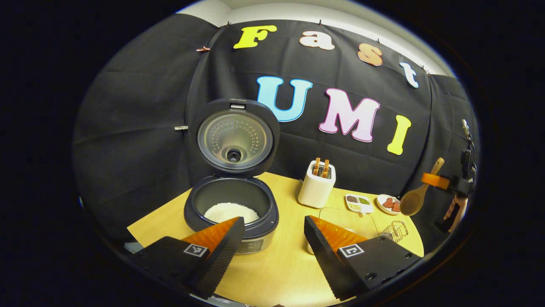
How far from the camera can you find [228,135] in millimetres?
352

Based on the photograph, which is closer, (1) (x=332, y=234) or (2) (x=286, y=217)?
(1) (x=332, y=234)

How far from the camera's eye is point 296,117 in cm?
74.6

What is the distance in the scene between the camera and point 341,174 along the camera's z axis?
75.5cm

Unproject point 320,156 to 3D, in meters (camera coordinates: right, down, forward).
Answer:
(0.280, 0.019, 0.769)

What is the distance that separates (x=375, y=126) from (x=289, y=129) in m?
0.530

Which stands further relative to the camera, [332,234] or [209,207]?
[209,207]

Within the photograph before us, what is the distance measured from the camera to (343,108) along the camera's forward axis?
0.666 m

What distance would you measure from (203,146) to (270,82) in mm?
621

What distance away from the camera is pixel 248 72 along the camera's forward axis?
73.6 centimetres

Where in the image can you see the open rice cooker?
[232,213]

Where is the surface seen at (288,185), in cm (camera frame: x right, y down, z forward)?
(8.5, 19.3, 70.3)

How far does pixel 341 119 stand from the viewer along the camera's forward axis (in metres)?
0.687

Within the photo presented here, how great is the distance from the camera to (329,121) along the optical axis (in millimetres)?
709

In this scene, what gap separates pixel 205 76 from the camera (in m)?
0.771

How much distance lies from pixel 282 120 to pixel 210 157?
512 mm

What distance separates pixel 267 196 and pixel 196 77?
102.8 cm

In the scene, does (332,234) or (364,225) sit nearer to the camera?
(332,234)
